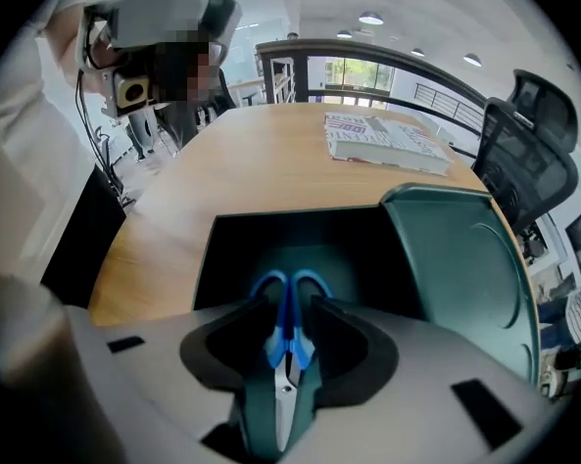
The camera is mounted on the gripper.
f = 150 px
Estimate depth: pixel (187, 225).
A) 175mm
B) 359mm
A) 175mm
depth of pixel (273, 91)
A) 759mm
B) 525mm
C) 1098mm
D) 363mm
B) 525mm
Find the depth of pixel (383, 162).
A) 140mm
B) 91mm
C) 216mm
C) 216mm
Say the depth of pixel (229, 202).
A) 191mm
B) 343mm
A) 191mm
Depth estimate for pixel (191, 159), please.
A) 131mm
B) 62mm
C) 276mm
C) 276mm
